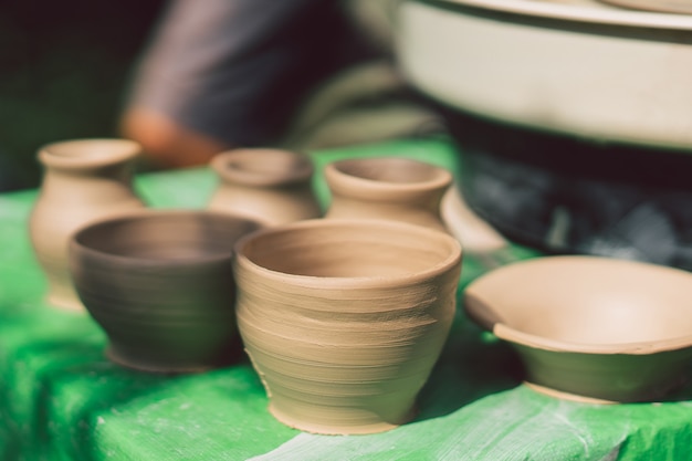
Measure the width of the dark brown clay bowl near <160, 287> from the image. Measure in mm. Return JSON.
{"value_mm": 108}
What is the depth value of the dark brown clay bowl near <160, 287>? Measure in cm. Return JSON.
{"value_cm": 79.6}
